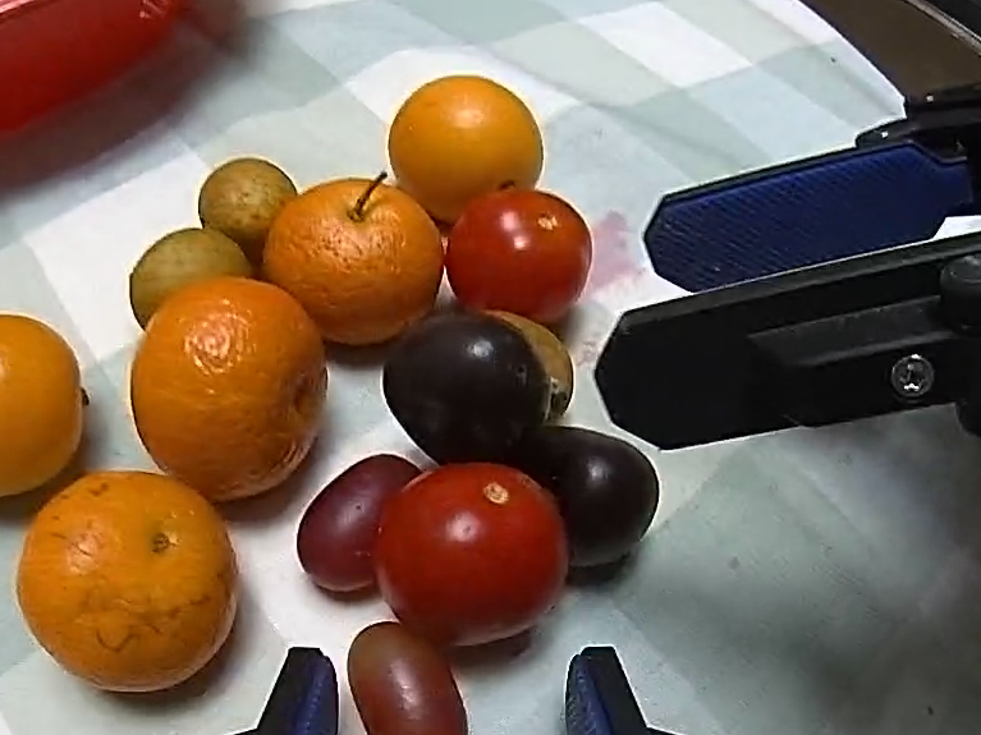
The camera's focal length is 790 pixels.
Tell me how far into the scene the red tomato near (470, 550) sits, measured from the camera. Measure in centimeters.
Approximately 11.6 centimeters

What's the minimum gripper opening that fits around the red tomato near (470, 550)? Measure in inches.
Approximately 1.2 inches

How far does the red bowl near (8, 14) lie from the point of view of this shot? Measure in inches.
Approximately 5.8 inches

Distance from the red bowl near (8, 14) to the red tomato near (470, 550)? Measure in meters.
Approximately 0.169 meters

